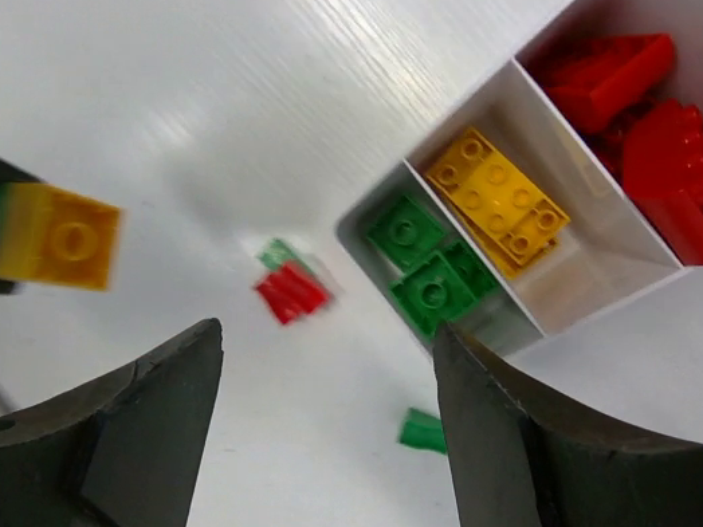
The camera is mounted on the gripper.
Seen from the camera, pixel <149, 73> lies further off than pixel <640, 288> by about 5.4 inches.
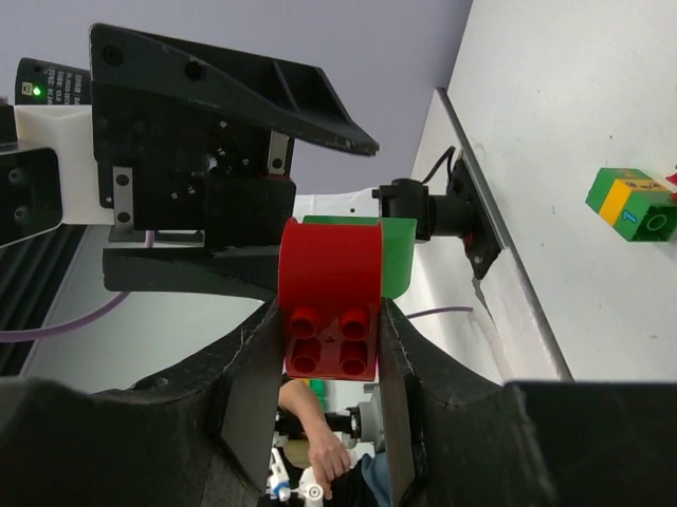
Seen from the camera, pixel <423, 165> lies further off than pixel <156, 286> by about 25.4 inches.
